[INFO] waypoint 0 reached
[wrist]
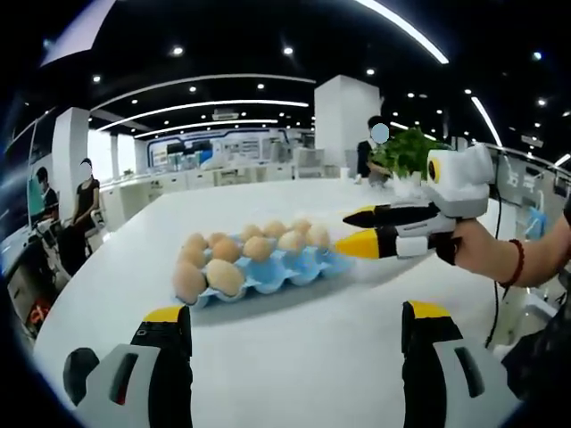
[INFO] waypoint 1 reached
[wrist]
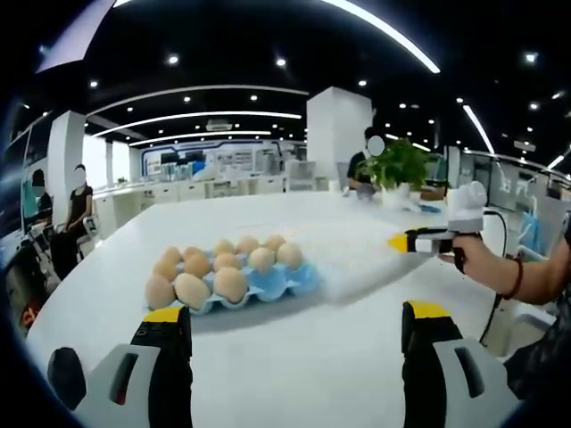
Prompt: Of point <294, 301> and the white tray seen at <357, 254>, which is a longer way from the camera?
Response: white tray seen at <357, 254>

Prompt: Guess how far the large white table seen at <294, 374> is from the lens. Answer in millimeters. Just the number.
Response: 129

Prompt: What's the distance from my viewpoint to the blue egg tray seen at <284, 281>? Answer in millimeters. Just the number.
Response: 244

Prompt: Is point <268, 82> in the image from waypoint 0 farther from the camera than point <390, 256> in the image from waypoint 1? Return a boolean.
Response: true

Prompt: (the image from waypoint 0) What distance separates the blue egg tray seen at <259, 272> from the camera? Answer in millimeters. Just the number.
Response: 233

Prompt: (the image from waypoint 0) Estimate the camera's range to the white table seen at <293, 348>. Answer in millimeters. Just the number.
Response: 151

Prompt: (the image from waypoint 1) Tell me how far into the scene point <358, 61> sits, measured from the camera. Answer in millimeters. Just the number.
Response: 2267

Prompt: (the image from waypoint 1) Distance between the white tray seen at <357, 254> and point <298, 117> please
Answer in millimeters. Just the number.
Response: 6038

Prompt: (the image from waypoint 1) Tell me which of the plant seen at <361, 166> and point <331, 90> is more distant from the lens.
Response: point <331, 90>

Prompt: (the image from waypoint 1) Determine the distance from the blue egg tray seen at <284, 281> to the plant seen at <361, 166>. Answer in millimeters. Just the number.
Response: 893

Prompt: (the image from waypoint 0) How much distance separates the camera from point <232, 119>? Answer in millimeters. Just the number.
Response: 5252

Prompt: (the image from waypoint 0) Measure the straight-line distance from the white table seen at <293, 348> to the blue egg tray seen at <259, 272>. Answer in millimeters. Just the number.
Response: 108

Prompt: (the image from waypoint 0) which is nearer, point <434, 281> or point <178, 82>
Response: point <434, 281>

